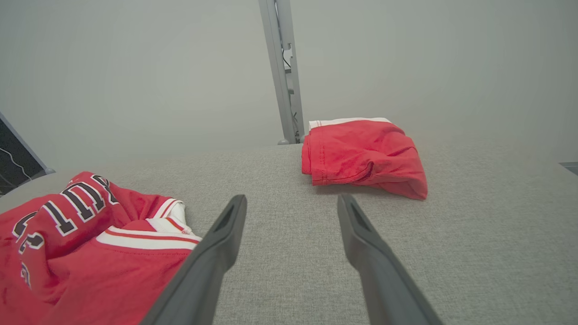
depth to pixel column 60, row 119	29.2 inches
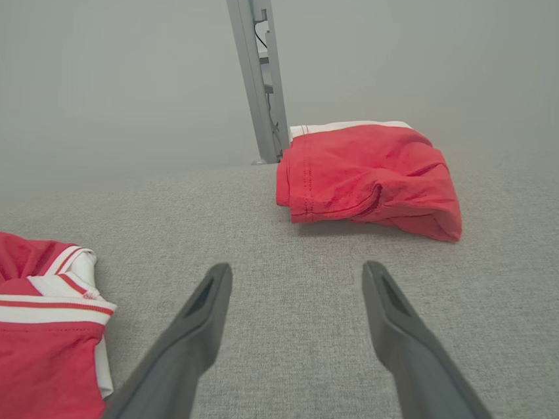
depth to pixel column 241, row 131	26.9 inches
